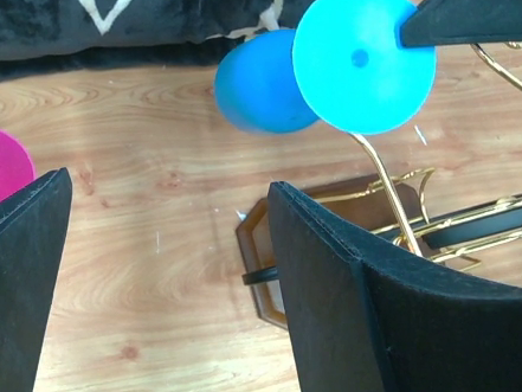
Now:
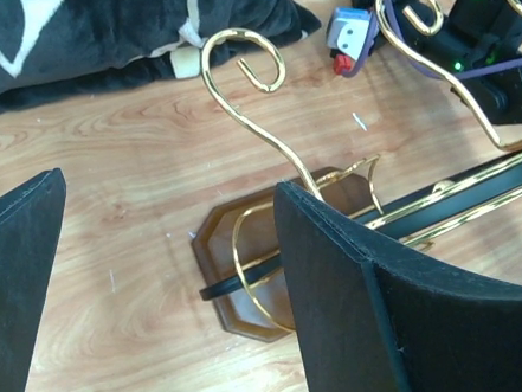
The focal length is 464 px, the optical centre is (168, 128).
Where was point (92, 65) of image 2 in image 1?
[173, 36]
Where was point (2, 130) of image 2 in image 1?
[76, 86]
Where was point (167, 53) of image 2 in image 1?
[242, 37]
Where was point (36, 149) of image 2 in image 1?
[104, 108]
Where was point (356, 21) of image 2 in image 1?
hidden
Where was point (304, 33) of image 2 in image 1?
hidden
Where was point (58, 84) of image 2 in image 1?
[135, 51]
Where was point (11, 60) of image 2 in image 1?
[103, 17]
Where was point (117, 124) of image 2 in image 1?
[183, 98]
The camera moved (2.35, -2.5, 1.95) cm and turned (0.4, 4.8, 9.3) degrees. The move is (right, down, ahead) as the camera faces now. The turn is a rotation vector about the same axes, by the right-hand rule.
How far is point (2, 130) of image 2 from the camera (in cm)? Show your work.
Match in image 1: (76, 86)
Lens distortion: small
Corrected for the turn = (76, 86) rotated by (-0.4, -4.8, -9.3) degrees = (30, 107)
Disparity in x = 30 - 2 = 28 px
Pixels from centre = 30 - 168 = -138 px
Depth = (focal length × move right - pixels from centre × move ahead) / disparity = (464 × 2.35 - (-138) × 1.95) / 28 = (1090.4 - (-269.1)) / 28 = 1359.5 / 28 = 48.6 cm
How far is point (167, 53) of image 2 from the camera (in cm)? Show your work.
Match in image 1: (242, 37)
Lens distortion: small
Corrected for the turn = (242, 37) rotated by (-0.4, -4.8, -9.3) degrees = (187, 34)
Disparity in x = 187 - 167 = 20 px
Pixels from centre = 187 - 168 = 19 px
Depth = (focal length × move right - pixels from centre × move ahead) / disparity = (464 × 2.35 - 19 × 1.95) / 20 = (1090.4 - 37.05) / 20 = 1053.35 / 20 = 52.7 cm
